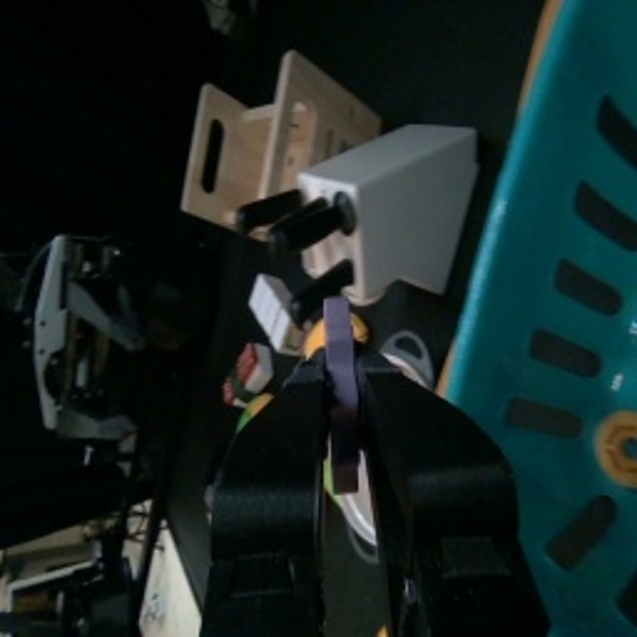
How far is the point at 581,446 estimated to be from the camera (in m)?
0.23

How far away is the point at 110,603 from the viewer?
0.74m

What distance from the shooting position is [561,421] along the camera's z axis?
0.23 m

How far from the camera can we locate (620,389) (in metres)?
0.23

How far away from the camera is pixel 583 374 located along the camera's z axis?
8.98 inches

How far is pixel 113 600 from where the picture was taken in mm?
742

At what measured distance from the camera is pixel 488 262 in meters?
0.18

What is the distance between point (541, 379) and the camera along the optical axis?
0.22m
